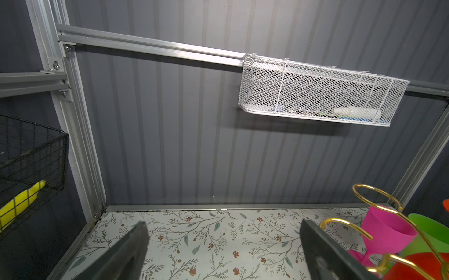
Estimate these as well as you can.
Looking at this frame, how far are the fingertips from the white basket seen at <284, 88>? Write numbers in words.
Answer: three hundred seventeen millimetres
